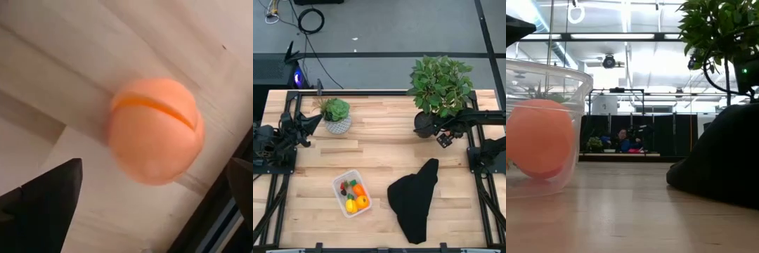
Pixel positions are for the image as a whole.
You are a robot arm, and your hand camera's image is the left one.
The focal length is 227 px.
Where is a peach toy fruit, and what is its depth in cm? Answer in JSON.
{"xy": [155, 130], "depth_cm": 9.5}
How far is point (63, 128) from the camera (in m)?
0.124
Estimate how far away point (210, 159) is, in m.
0.161
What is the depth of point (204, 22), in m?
0.134
